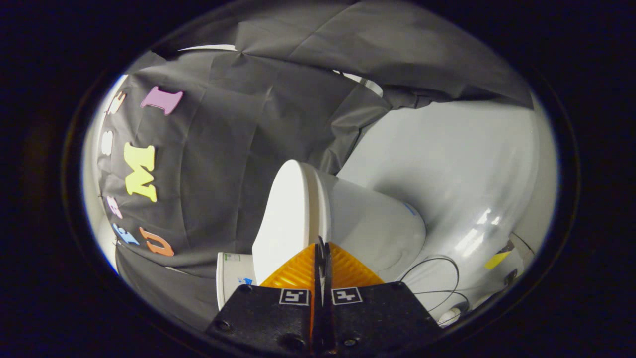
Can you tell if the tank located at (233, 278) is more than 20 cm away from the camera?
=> Yep
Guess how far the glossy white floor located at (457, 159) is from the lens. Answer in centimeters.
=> Roughly 32.8 cm.
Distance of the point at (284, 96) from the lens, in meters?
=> Its depth is about 0.745 m.
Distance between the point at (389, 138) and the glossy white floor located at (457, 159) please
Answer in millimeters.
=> About 352 mm apart.
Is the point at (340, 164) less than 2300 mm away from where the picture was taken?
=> Yep
